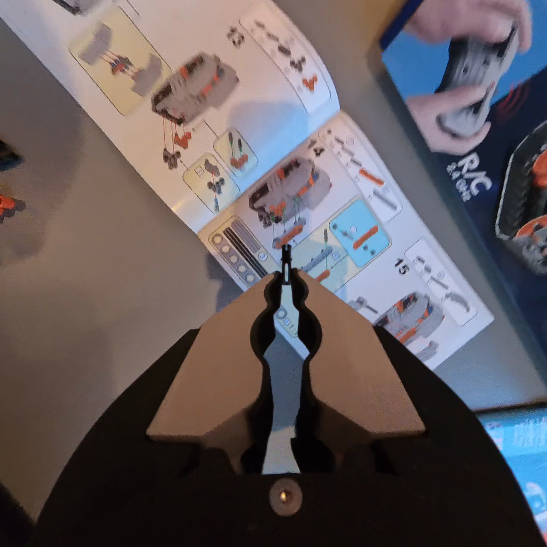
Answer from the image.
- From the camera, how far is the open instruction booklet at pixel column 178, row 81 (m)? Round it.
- 0.19 m
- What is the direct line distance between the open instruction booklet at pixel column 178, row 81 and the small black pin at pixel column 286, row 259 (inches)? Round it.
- 5 in
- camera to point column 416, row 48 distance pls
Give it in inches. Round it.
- 6 in
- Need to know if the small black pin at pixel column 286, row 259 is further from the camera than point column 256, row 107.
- no
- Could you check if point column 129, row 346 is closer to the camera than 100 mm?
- no
